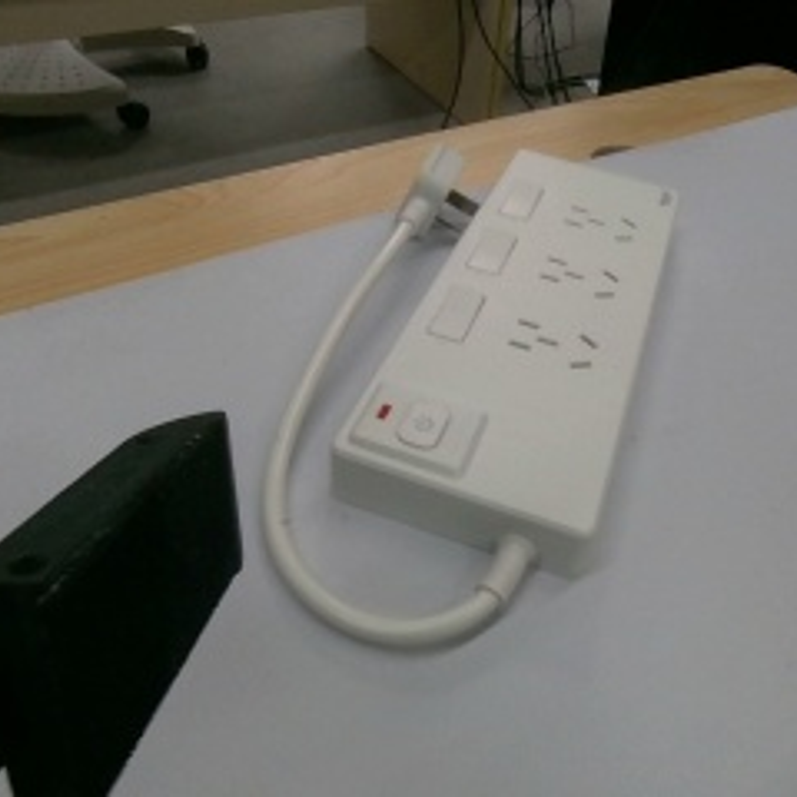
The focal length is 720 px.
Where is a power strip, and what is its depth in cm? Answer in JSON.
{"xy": [483, 430], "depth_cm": 23.5}
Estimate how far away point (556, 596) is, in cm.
22.4
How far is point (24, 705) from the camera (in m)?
0.061
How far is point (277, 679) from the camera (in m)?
0.198
